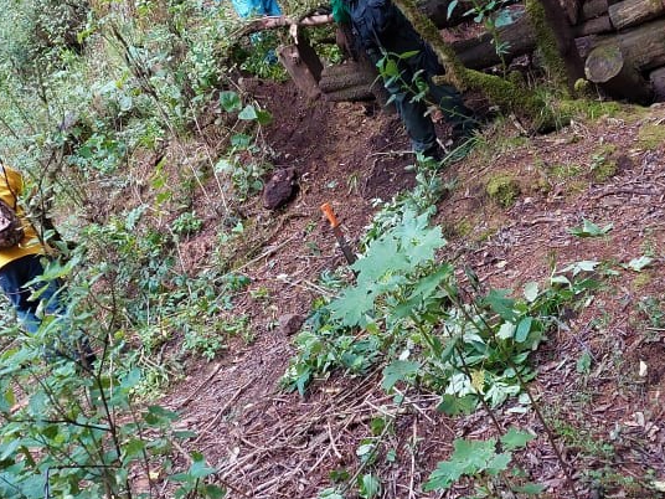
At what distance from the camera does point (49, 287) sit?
4.01 meters

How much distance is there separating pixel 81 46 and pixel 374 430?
10233 millimetres

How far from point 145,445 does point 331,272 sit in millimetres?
2839

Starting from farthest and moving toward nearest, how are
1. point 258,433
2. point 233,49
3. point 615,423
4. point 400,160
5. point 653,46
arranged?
point 233,49
point 400,160
point 653,46
point 258,433
point 615,423

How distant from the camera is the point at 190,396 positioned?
18.2ft

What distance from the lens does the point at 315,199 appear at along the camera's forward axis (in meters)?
7.08

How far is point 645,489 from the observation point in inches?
116

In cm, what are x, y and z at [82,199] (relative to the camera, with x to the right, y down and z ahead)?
(-246, -49, 834)

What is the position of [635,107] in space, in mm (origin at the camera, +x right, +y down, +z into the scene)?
(2218, -1042, 5482)

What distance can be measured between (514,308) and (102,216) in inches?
243

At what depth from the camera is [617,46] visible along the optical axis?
5726mm

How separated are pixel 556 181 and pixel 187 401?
9.47ft

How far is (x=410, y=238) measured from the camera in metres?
2.72

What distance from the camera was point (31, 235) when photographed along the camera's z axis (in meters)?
6.86

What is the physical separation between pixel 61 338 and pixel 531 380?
206 cm

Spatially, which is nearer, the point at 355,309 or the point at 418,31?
the point at 355,309

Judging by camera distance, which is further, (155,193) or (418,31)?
(155,193)

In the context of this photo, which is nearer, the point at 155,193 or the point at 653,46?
the point at 653,46

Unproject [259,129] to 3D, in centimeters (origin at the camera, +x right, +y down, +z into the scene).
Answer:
(-67, -115, 780)

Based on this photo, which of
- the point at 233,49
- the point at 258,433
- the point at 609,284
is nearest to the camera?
the point at 609,284

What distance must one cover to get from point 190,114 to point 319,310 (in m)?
3.76

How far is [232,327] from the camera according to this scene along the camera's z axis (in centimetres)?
608

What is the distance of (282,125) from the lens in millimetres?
7782
